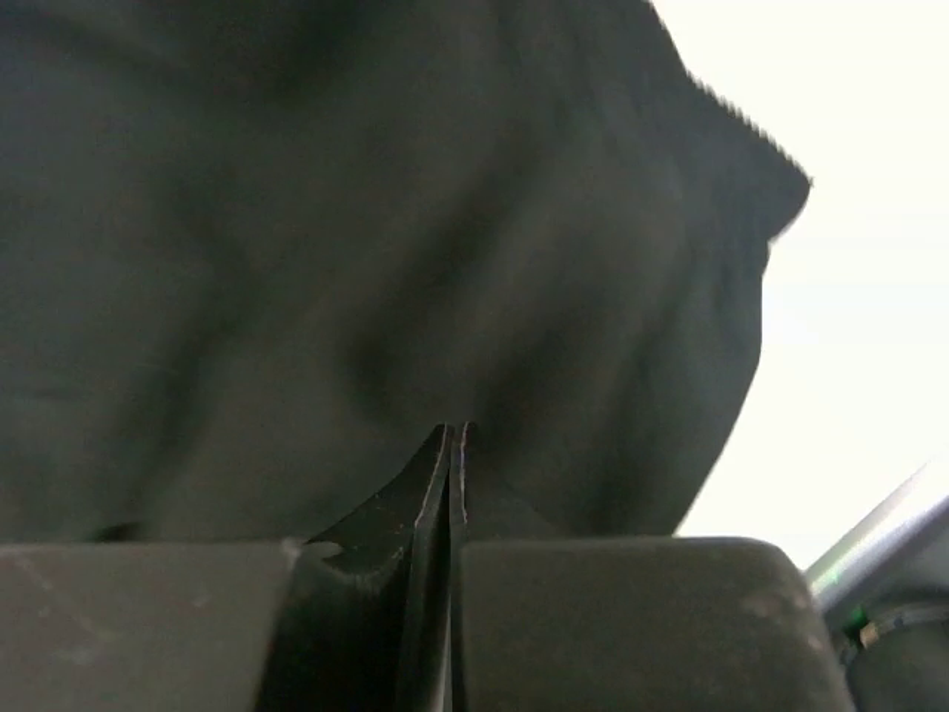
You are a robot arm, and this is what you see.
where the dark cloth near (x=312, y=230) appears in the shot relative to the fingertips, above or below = Above
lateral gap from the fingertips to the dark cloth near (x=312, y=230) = Left: 5 centimetres
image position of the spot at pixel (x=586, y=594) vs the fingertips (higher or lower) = Lower
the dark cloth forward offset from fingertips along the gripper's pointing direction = 8 centimetres
